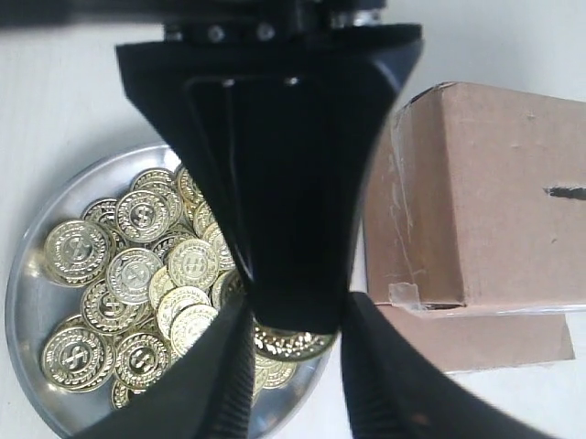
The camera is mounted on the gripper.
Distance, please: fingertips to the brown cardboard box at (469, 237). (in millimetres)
About 172 mm straight-line.
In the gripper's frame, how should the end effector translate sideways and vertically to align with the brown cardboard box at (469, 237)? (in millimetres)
The gripper should go 102 mm right and 36 mm down.
